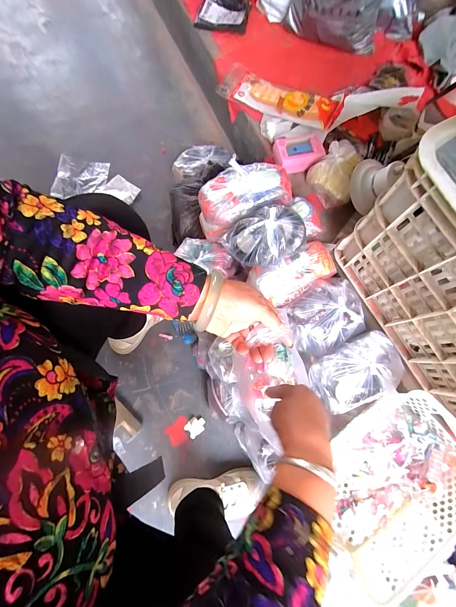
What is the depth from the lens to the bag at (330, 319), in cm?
54.9
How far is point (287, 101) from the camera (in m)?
0.667
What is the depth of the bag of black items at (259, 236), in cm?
53.4
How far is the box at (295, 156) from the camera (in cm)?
64.0
